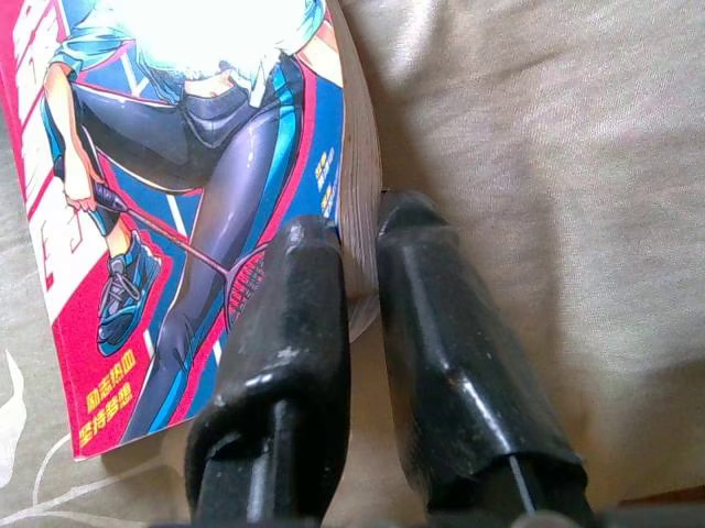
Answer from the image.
Query: Looking at this photo, what's the depth of the point at (659, 117)? Answer in a sentence.
Result: The distance from the camera to the point at (659, 117) is 9 cm.
Query: Order the point at (415, 314) and the cover near (187, 199) by distance to the camera: which is closest? Answer in a sentence.
Result: For the point at (415, 314) versus the cover near (187, 199), closer to the camera is the point at (415, 314).
Query: Quick one: the point at (376, 24) nearer the lens than the point at (85, 422)?
Result: yes
Query: Tell me if the point at (575, 265) is farther away than the point at (226, 123).
Result: no
Query: The cover near (187, 199) to the point at (659, 117), how far? Answer in a sentence.
Result: The distance of the cover near (187, 199) from the point at (659, 117) is about 13 cm.
Query: I'd like the distance from the camera to the point at (449, 15). Answer in a sentence.
Result: The point at (449, 15) lies at roughly 11 cm from the camera.
